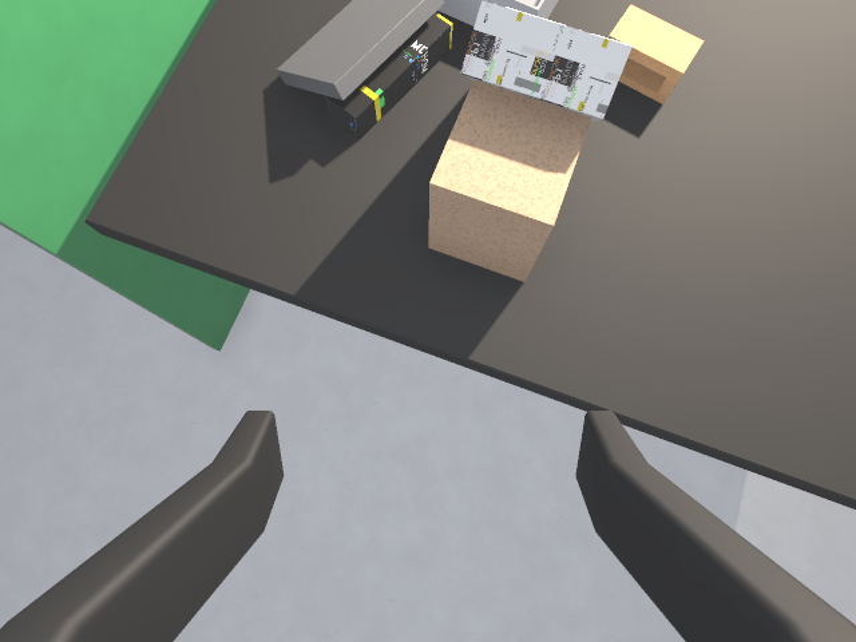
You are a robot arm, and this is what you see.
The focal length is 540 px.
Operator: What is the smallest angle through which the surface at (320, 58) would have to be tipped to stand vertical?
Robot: Approx. 61°.
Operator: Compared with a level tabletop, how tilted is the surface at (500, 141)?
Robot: Approx. 0°.
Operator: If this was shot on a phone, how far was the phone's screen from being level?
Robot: Approx. 16°.
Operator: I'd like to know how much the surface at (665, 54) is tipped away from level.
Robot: Approx. 0°.
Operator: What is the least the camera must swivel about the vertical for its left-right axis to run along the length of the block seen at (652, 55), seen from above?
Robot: Approx. 33°.
